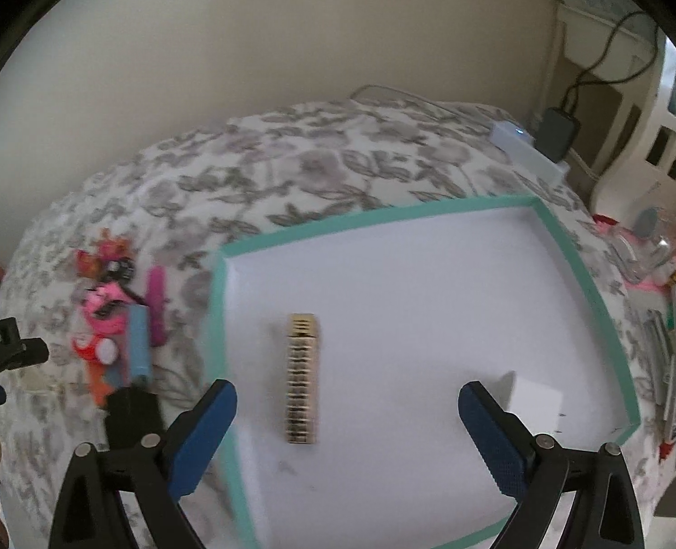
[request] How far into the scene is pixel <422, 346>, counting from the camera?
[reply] 17.4 cm
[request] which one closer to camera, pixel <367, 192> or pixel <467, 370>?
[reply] Pixel <467, 370>
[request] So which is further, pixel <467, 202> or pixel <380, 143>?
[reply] Pixel <380, 143>
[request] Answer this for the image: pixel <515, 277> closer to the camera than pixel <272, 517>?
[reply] No
